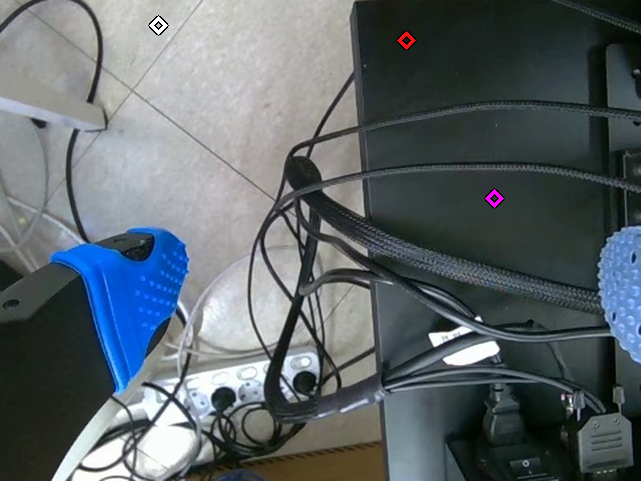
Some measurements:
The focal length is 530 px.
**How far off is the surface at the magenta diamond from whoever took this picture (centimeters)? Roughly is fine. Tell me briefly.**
34 cm from the camera.

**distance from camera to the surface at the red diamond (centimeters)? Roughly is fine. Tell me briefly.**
Maybe 33 cm.

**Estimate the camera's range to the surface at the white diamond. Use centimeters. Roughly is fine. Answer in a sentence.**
Its depth is about 80 cm.

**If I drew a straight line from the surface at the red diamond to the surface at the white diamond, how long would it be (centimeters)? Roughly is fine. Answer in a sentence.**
It's about 60 cm.

